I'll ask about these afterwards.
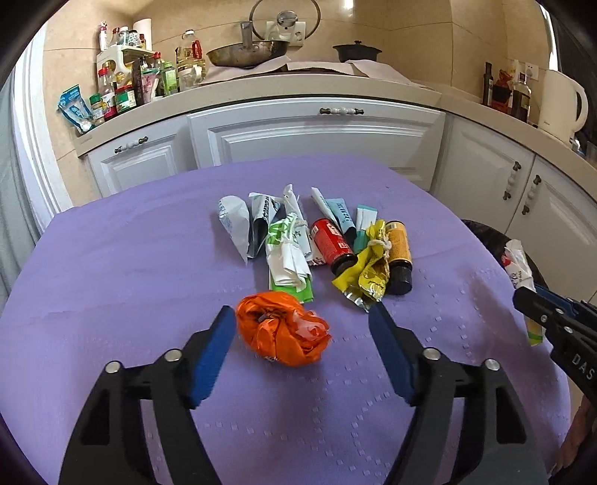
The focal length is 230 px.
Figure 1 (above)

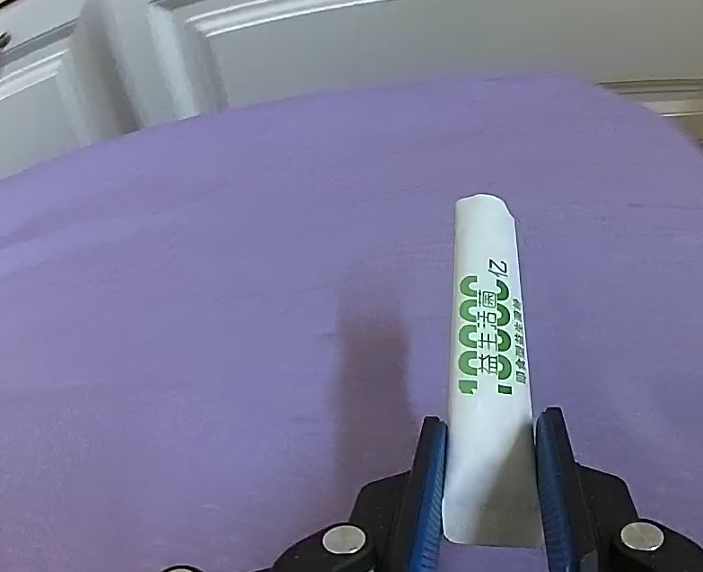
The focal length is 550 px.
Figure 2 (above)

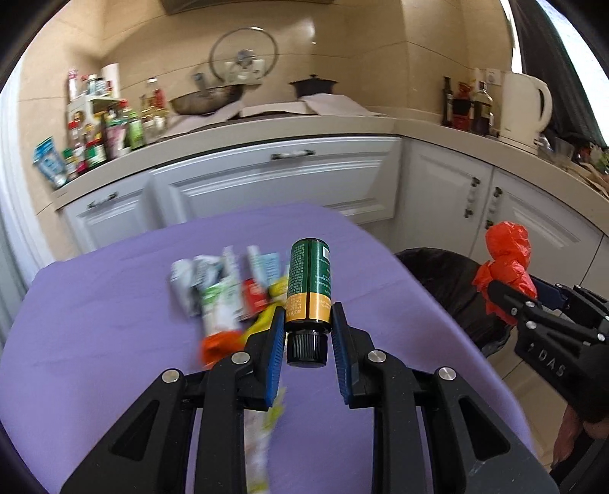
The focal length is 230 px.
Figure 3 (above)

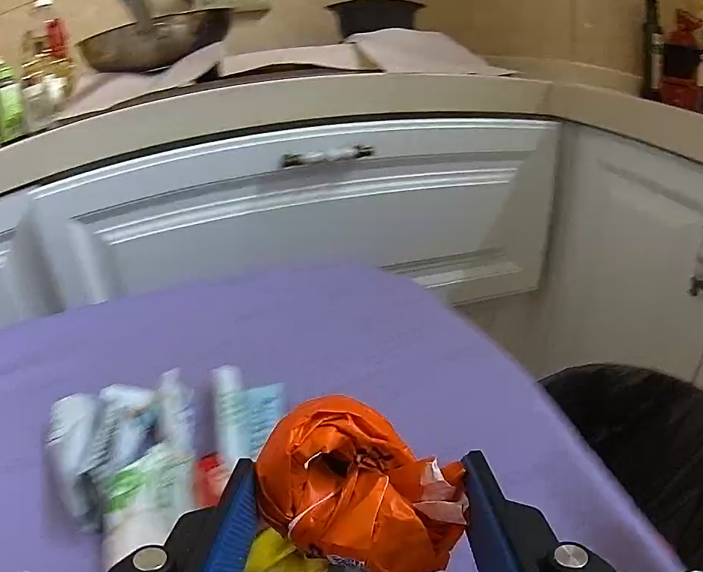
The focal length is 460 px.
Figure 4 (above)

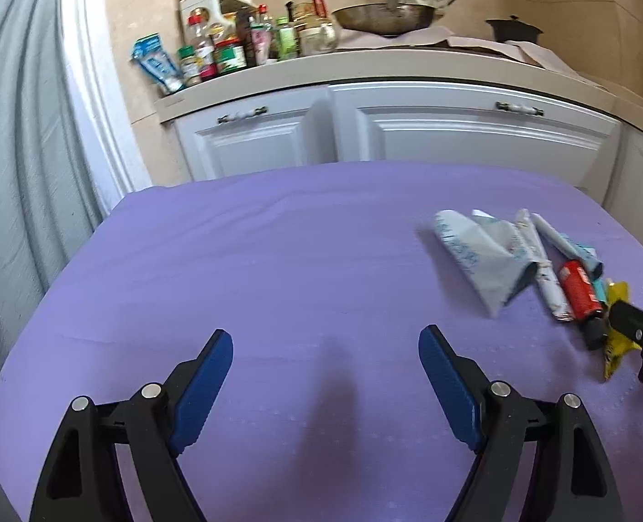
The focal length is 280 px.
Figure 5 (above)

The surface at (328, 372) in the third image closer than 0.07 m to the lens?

no

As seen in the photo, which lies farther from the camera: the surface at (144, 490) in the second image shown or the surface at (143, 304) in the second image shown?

the surface at (143, 304) in the second image shown

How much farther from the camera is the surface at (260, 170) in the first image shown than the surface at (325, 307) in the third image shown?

0.246 m

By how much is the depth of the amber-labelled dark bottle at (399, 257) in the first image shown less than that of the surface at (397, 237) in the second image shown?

0.053 m

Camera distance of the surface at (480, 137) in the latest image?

~0.473 m

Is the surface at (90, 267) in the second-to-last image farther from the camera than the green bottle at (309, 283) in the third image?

yes

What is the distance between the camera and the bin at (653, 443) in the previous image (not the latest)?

~0.374 m

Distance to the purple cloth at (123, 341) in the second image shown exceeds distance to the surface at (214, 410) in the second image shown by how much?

~0.033 m

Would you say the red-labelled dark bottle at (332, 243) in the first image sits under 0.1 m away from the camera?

no

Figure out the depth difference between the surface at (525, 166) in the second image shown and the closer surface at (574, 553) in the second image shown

~0.175 m

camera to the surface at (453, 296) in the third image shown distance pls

~0.423 m

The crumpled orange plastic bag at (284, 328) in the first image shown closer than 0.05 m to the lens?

no

